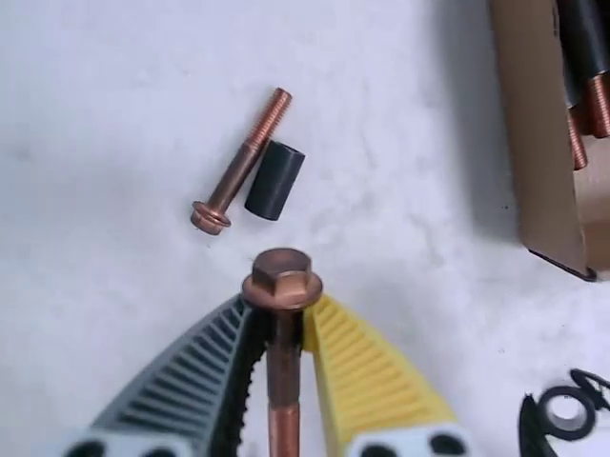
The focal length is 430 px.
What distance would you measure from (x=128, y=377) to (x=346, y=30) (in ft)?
0.714

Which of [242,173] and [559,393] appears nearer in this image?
[242,173]

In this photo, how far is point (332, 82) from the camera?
8.29 inches

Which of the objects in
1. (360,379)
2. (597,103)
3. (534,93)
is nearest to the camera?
(360,379)

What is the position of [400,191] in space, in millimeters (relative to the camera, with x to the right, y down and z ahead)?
(49, -19, 224)

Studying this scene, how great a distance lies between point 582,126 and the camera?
8.47 inches

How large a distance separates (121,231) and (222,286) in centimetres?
5.9

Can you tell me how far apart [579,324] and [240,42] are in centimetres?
23.6

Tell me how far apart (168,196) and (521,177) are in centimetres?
17.6

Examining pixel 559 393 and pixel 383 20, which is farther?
pixel 559 393

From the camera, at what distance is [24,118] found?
0.211 meters

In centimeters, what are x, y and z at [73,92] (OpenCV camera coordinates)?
(-11.2, -6.6, 20.9)

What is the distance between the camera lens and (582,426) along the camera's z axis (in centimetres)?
25.2

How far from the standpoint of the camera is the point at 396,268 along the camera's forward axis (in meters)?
0.233

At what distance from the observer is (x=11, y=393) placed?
24.3cm

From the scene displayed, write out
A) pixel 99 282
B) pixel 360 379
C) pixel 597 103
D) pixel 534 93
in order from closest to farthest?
pixel 360 379, pixel 534 93, pixel 597 103, pixel 99 282

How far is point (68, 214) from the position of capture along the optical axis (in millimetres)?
222

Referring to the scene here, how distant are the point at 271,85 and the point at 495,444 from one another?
241 mm

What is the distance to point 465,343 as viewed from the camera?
0.797 feet

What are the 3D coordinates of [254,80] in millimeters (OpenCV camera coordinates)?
(-25, -72, 210)

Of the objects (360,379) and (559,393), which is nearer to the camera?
(360,379)

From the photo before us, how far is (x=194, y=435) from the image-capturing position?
8.0 cm

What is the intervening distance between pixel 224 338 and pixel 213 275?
0.129m
